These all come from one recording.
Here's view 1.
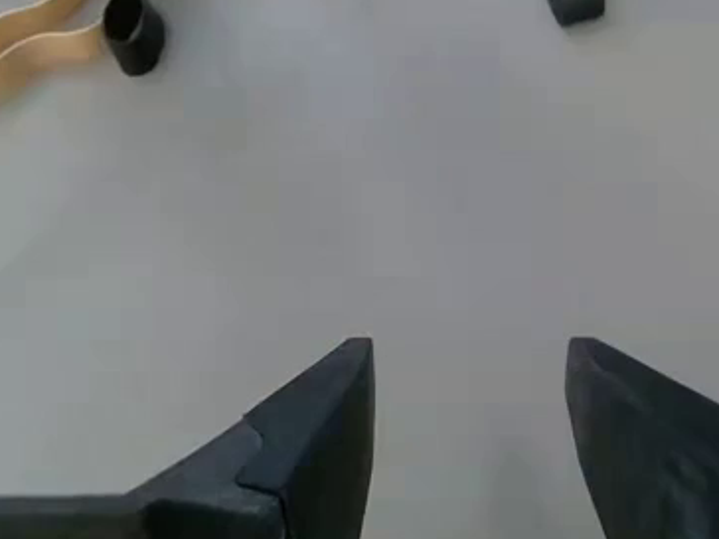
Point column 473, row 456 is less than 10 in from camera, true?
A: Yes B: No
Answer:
A
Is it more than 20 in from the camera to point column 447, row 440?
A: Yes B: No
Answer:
B
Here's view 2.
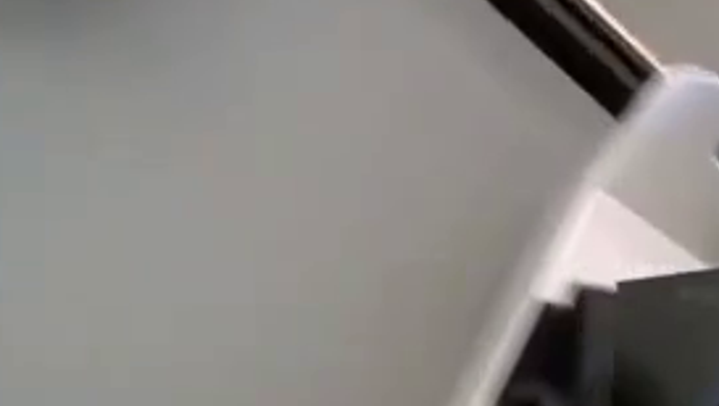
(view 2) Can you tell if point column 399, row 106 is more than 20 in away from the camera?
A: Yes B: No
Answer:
B
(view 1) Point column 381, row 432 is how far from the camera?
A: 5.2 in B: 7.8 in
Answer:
B
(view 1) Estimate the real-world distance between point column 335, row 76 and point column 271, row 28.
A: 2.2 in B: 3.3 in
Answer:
A
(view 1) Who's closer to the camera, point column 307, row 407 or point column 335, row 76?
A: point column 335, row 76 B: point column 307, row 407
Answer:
B
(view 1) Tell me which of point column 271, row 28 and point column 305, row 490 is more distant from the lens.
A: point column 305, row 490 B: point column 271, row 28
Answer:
B
